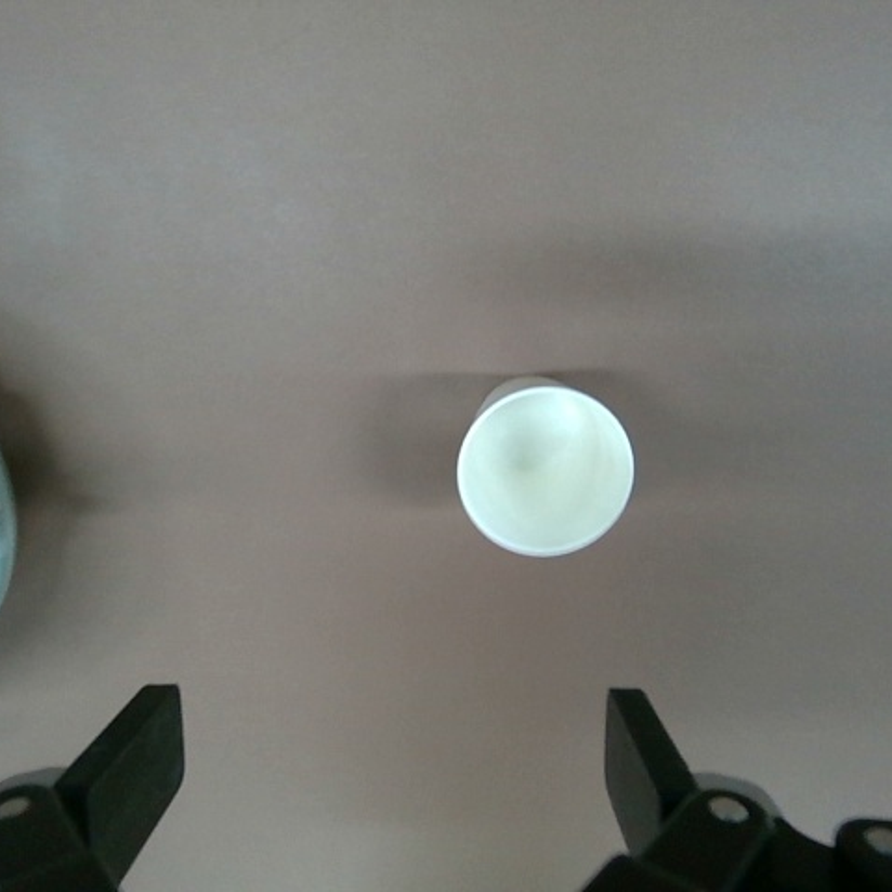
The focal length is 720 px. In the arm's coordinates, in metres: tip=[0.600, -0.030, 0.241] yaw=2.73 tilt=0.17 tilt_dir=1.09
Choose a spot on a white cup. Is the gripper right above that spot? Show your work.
White cup: at (547, 459)
Going straight down, the gripper lands at: (425, 452)
Offset right in the picture ~ 0.066 m
Offset up in the picture ~ -0.004 m
Picture right, in the arm's axes = (cos(yaw), sin(yaw)) = (cos(2.73), sin(2.73)) = (-0.916, 0.400)
Picture up, in the arm's axes = (-sin(yaw), cos(yaw)) = (-0.400, -0.916)
Move = offset right * picture right + offset up * picture up = 0.066 * (-0.916, 0.400) + (-0.004) * (-0.400, -0.916) = (-0.059, 0.030) m
New position = tip + move = (0.600, -0.030) + (-0.059, 0.030) = (0.541, 0.000) m
Length of the move = sqrt((-0.059)**2 + 0.030**2) = 0.066 m
Lined up (within 0.02 m)? 0.066 >= 0.02, so no
